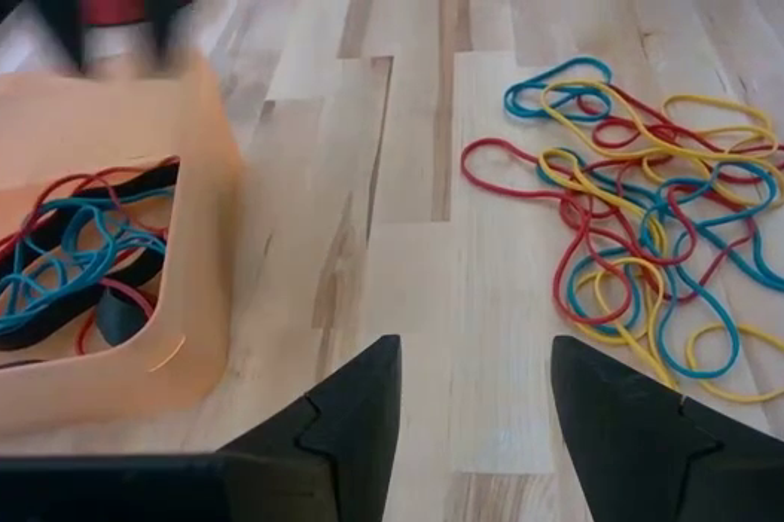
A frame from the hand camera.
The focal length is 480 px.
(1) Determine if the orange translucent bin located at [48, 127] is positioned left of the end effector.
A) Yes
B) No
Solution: A
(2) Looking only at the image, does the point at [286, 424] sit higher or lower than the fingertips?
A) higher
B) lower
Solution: B
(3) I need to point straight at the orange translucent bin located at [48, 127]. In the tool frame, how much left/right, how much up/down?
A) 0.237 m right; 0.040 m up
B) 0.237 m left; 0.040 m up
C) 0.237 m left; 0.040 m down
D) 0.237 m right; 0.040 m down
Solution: B
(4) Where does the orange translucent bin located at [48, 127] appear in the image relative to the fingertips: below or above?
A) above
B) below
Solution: A
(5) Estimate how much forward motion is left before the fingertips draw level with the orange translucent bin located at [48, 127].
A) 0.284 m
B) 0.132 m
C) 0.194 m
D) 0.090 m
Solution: C
